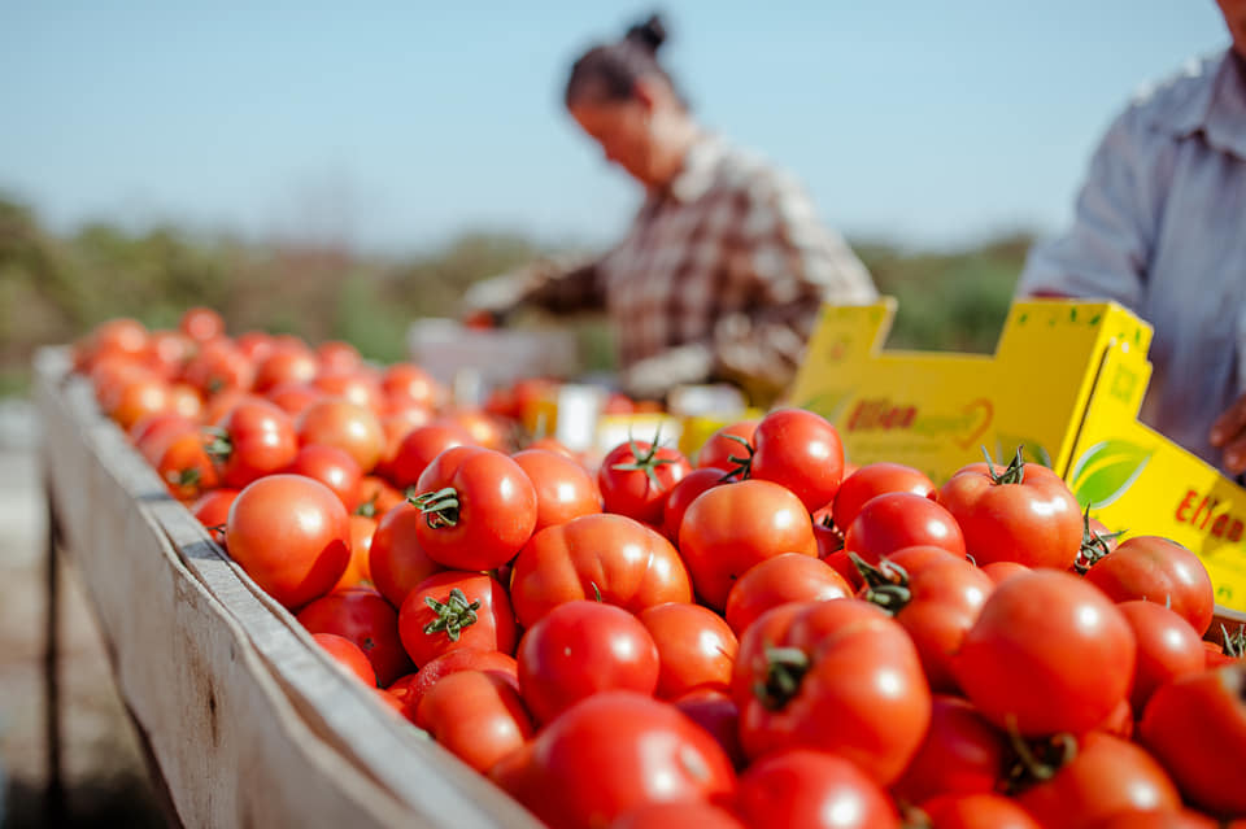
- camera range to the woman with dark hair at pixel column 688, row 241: 2.10 m
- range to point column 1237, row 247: 1.25 m
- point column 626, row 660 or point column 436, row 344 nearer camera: point column 626, row 660
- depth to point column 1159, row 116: 1.32 m
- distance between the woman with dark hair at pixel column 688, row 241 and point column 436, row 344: 0.66 m
